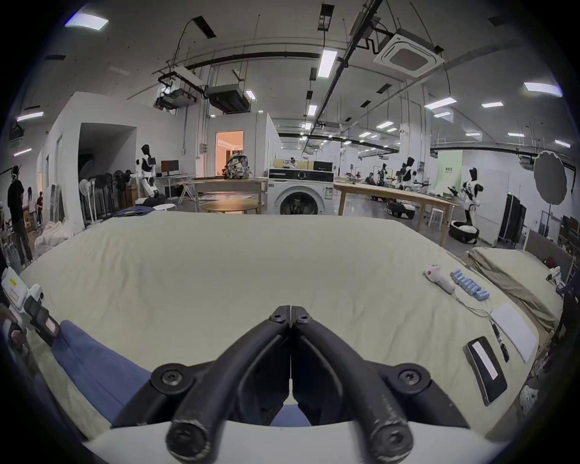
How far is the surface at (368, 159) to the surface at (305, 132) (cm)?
341.0 cm
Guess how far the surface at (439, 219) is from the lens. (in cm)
318.4 cm
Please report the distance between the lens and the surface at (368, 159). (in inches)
284.8 in
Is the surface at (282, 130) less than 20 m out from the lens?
yes
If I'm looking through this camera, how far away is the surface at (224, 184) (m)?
1.556 m
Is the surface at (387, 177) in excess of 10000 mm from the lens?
no
